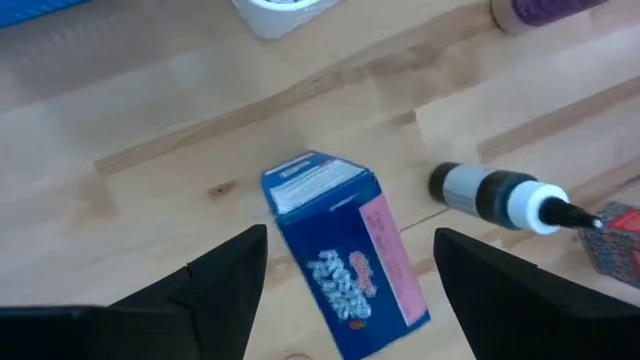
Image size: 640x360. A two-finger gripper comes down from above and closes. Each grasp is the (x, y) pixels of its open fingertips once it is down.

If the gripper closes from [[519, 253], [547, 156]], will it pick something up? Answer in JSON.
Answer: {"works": true}

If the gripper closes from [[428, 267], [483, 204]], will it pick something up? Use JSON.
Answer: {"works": false, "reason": "misses"}

